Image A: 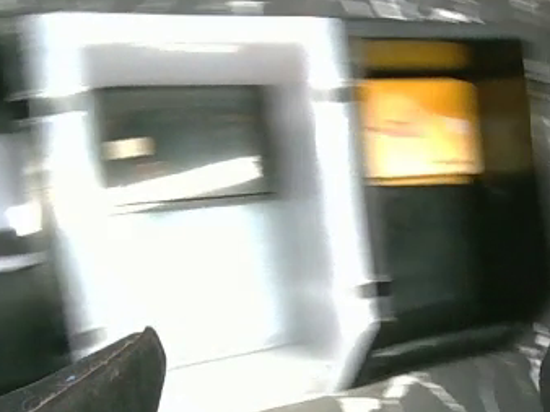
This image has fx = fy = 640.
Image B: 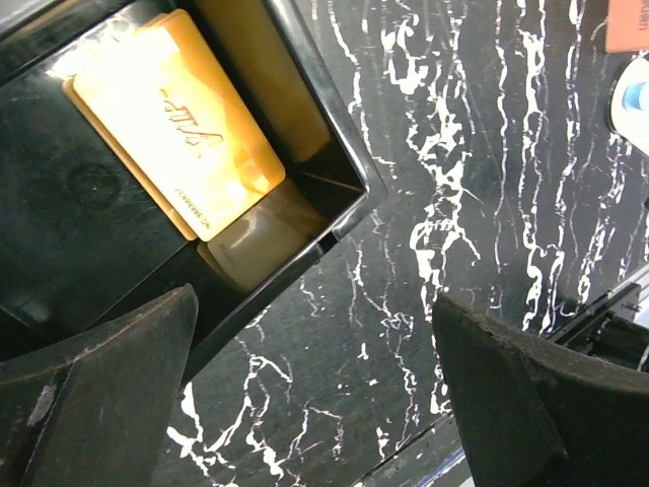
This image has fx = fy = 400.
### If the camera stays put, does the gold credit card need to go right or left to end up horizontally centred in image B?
right

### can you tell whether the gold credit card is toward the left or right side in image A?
right

